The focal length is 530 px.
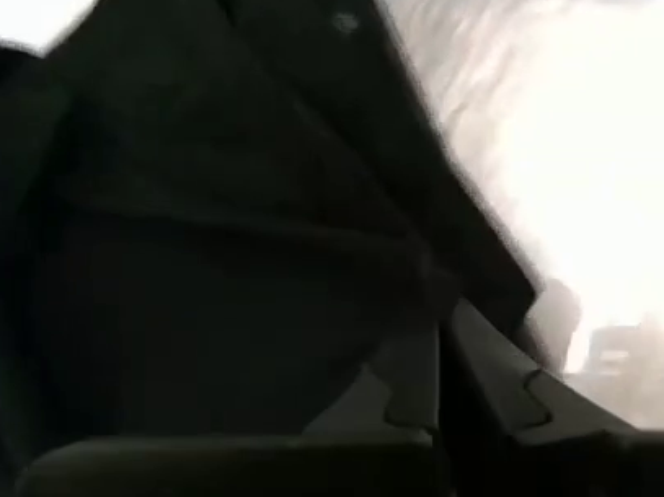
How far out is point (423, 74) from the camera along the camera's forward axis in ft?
0.49

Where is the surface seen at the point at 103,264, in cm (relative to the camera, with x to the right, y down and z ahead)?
(-6.6, 0.5, 16.2)

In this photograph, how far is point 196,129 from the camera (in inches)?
6.19

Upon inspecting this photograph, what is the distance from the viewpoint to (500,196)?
0.14 meters

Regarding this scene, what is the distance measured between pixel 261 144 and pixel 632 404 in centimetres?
12.1

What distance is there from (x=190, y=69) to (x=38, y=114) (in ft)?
0.16

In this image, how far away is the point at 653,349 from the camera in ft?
0.42

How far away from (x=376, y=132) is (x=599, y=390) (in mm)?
90

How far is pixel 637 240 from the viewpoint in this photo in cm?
13.1

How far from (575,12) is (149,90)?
0.410 feet

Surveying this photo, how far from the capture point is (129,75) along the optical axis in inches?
6.43

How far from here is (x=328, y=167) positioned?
144 millimetres

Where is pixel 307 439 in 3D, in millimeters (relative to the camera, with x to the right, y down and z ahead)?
(-2, 13, 36)

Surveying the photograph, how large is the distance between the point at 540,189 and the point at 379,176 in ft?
0.14

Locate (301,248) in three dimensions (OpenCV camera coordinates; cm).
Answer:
(-0.8, 0.0, 14.7)

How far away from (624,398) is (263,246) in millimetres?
104

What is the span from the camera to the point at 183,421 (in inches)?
5.90

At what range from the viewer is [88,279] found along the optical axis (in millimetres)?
163
